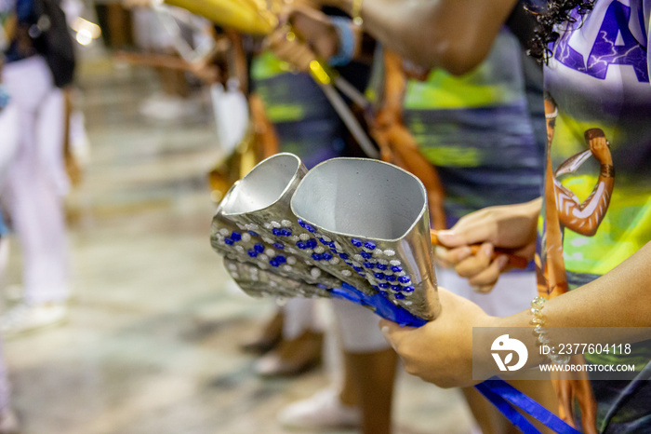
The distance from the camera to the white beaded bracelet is 36.6 inches.
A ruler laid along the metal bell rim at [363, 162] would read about 4.4 inches.
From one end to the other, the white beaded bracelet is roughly 2.5 inches.
